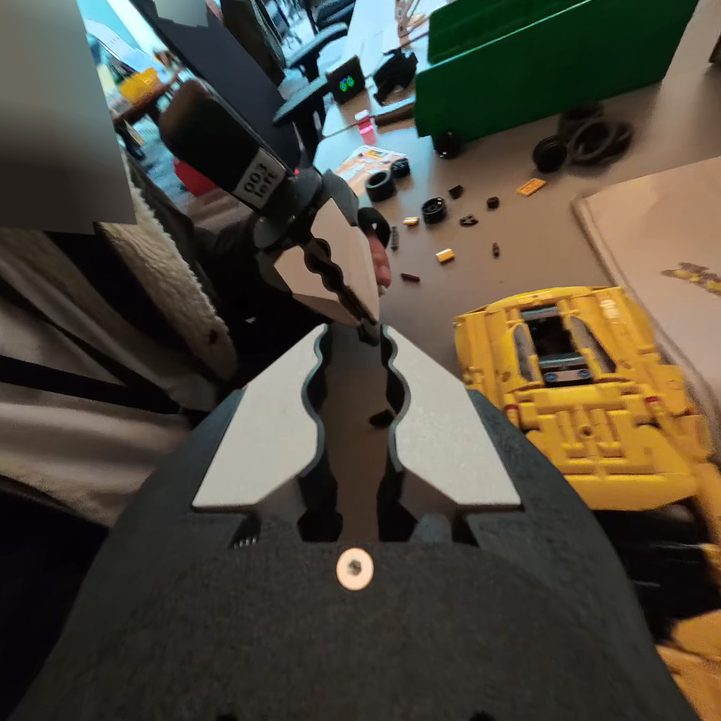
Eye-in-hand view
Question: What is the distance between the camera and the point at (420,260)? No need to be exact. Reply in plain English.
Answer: It's roughly 14 inches from the lens.

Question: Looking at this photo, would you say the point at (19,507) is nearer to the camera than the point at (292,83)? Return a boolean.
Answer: true

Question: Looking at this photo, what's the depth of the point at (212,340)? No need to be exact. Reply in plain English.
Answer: 13 inches, roughly.

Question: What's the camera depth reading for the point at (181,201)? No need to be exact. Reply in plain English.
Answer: It's about 118 inches away.

